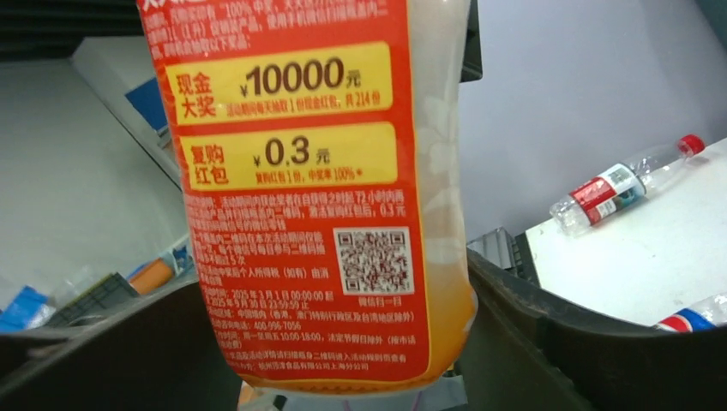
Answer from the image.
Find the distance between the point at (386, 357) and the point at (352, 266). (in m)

Estimated: 0.021 meters.

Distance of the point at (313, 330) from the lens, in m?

0.077 meters.

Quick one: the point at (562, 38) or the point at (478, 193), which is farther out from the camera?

The point at (478, 193), I'd say.

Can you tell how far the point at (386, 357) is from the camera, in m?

Around 0.077 meters.

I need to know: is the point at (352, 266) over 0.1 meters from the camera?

no

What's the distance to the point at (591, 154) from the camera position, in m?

0.664 meters.

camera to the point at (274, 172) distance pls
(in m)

Close to 0.071 meters.

